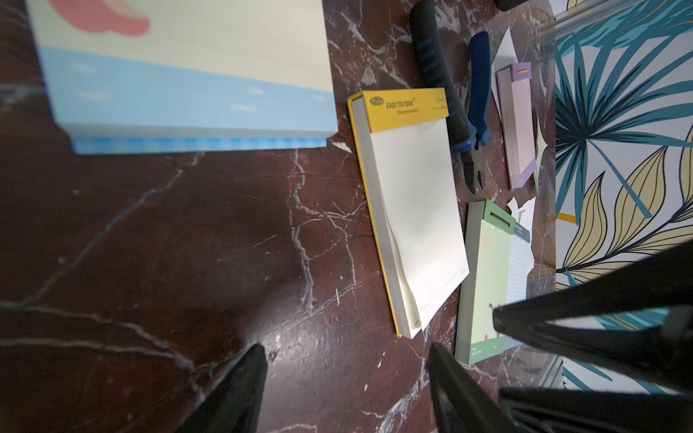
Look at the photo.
[request] How far must you still advance to be level with the yellow header at (x=395, y=109)?
[reply] Close to 92 mm.
[request] Would you say the yellow header at (x=395, y=109) is left or right of the gripper?
[reply] right
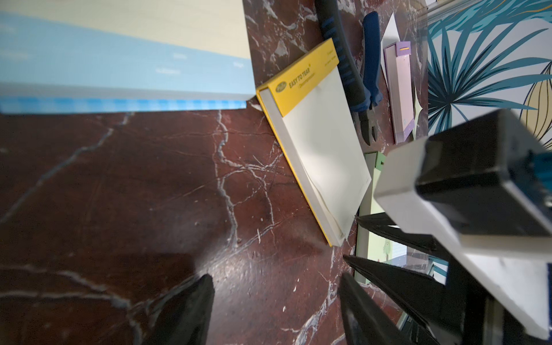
[request] How far must you still advance to be level with the yellow header at (x=297, y=79)?
[reply] Close to 81 mm.
[request] Would you say the yellow header at (x=297, y=79) is left or right of the gripper?
[reply] right
